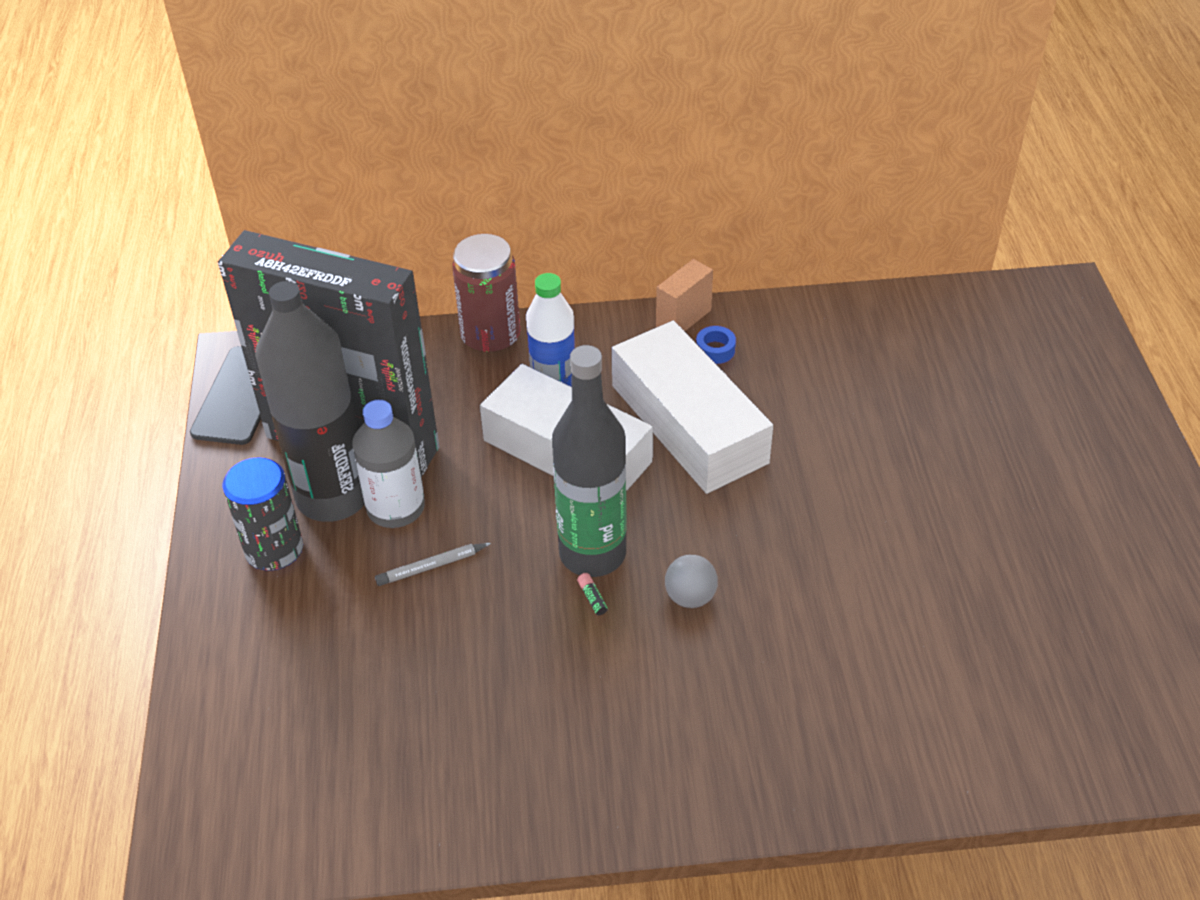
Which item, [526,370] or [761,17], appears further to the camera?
[761,17]

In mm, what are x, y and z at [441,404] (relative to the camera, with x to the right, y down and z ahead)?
(-195, -56, 1762)

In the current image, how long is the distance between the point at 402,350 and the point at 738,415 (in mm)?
393

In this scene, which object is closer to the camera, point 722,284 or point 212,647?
point 212,647

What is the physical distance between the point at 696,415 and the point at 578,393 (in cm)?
28.0

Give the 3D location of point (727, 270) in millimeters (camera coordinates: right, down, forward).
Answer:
(206, -290, 2308)

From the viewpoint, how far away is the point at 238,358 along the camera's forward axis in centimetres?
181.2

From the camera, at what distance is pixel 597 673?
1493 millimetres

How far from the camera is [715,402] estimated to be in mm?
1662

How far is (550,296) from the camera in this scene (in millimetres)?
1647

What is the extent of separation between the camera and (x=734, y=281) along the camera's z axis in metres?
2.327

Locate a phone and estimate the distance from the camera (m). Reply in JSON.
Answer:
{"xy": [229, 405], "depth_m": 1.756}

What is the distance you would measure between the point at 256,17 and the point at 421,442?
2.182 feet

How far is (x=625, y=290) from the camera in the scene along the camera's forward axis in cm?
231.8

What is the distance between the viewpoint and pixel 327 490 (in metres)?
1.599

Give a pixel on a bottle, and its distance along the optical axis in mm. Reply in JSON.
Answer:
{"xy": [310, 406], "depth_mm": 1501}

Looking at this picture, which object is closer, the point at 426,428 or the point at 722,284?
the point at 426,428

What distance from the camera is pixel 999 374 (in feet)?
5.838

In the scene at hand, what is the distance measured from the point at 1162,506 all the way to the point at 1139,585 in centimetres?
12.4
